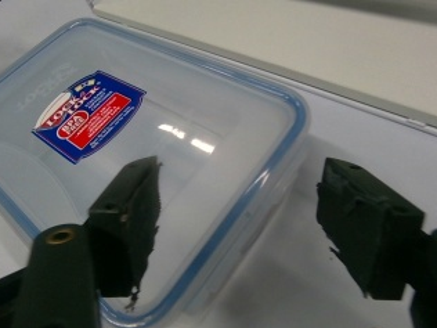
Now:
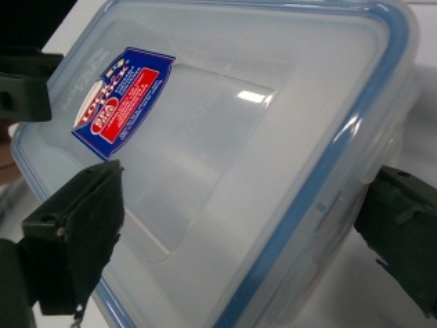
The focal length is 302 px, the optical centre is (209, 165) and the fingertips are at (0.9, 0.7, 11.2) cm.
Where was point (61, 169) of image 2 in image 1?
[15, 163]
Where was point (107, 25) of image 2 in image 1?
[73, 42]
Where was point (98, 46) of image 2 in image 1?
[64, 59]
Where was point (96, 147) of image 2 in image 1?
[63, 150]
